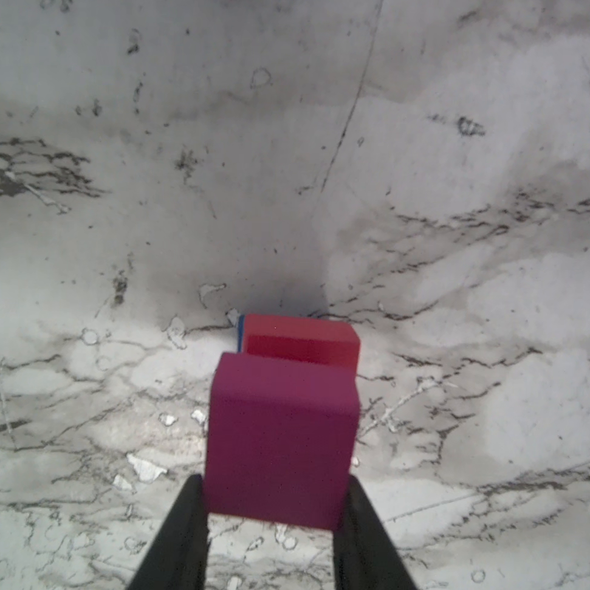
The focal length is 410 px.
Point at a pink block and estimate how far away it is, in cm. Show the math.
Position in the image: (285, 408)
Opposite edges: (208, 430), (352, 451)
Size in the image = √((352 − 208)² + (451 − 430)²) = 146 px
Actual size ≈ 2.9 cm
Distance = focal length × actual size / size in the image = 410 × 2.9 / 146 = 8.1 cm
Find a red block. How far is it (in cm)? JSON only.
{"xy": [285, 337], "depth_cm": 10.1}
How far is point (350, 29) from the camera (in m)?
0.12
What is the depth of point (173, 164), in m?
0.12
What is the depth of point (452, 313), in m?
0.14
